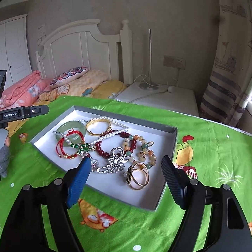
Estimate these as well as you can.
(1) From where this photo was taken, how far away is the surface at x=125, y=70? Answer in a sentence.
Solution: From where the picture was taken, the surface at x=125, y=70 is about 93.7 cm away.
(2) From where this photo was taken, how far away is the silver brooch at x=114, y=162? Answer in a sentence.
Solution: From where the picture was taken, the silver brooch at x=114, y=162 is about 19.6 cm away.
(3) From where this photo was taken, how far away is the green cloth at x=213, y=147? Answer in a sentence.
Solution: From where the picture was taken, the green cloth at x=213, y=147 is about 21.7 cm away.
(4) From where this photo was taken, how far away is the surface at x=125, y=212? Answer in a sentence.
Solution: From where the picture was taken, the surface at x=125, y=212 is about 13.9 cm away.
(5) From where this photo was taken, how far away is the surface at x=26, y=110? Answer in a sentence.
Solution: From where the picture was taken, the surface at x=26, y=110 is about 14.5 cm away.
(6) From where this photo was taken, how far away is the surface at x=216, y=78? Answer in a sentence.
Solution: From where the picture was taken, the surface at x=216, y=78 is about 47.5 cm away.
